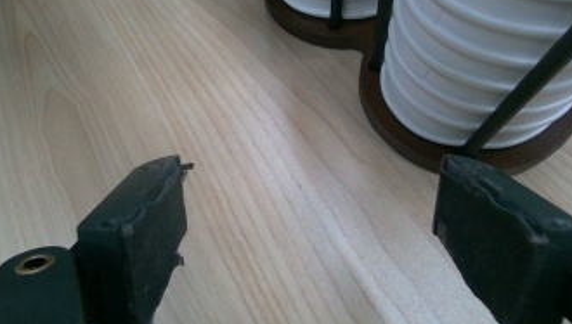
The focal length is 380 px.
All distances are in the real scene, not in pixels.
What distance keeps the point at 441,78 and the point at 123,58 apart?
0.620 feet

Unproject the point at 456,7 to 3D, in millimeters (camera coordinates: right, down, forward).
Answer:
(54, -49, 119)

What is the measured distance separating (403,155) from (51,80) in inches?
8.51

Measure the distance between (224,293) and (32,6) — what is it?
0.25 meters

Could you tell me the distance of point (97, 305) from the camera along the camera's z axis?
0.226 feet

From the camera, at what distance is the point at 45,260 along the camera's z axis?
67 millimetres

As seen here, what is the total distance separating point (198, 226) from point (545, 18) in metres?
0.16

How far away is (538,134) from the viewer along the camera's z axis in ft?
0.57

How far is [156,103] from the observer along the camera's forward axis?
0.22m

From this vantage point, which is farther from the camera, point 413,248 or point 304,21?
point 304,21

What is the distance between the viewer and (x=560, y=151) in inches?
7.26

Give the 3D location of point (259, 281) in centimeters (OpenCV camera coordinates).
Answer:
(-1.2, 5.3, 16.8)

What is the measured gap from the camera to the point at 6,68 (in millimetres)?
242

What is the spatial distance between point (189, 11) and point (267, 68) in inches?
2.99

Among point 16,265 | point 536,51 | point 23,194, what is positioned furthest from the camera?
point 23,194

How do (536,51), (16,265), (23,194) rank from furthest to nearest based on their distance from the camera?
(23,194)
(536,51)
(16,265)

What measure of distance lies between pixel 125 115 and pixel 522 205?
20.2cm

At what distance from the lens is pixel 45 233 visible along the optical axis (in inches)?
7.37

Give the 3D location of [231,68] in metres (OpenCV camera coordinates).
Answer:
(-0.033, -0.056, 0.225)

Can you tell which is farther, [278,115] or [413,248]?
[278,115]

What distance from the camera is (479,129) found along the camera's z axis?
0.15 metres

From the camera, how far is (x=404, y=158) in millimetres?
189

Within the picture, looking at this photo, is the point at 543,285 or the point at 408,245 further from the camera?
the point at 408,245
